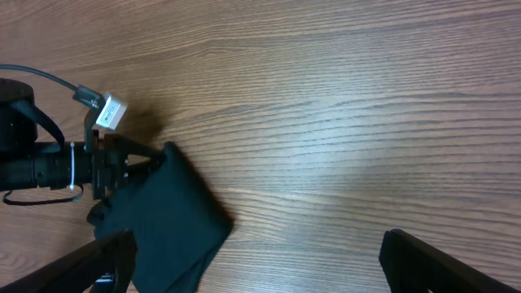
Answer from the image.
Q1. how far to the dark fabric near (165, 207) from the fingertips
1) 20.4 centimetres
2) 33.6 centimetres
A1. 2

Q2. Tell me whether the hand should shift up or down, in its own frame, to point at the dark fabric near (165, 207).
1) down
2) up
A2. 1

